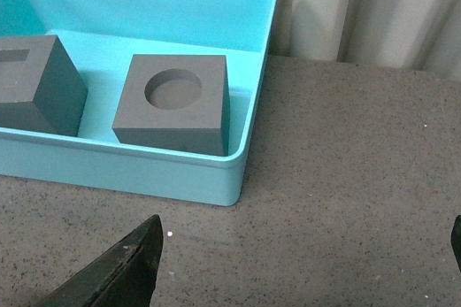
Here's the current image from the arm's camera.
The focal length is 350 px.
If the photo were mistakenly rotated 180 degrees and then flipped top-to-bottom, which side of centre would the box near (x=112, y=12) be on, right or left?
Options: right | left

right

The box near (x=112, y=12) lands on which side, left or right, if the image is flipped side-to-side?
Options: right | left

right

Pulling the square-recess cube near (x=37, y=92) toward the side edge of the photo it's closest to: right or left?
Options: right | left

left

